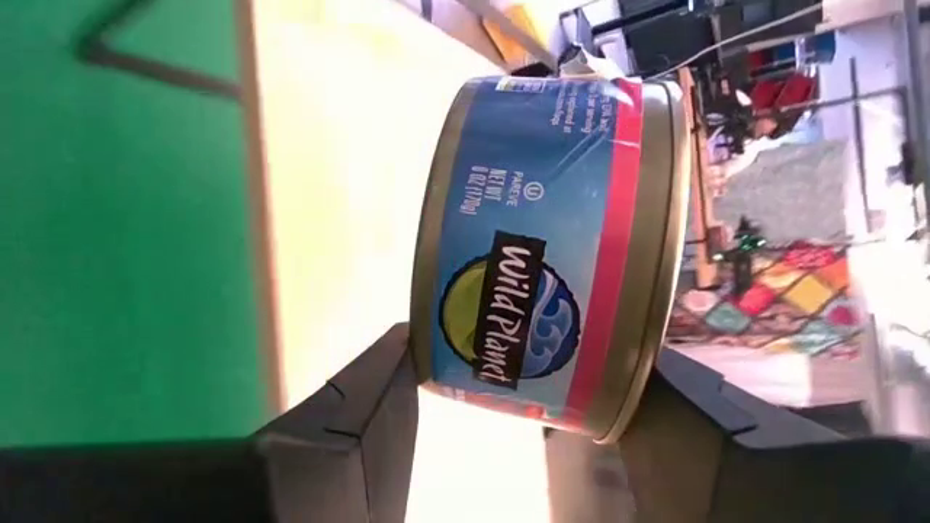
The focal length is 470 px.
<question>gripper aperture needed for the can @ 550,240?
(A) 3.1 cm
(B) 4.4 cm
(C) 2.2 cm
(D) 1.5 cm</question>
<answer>B</answer>
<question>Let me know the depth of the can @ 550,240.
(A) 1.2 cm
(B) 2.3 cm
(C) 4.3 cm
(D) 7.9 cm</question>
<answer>D</answer>
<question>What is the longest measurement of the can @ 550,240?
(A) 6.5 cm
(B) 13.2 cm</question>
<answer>A</answer>
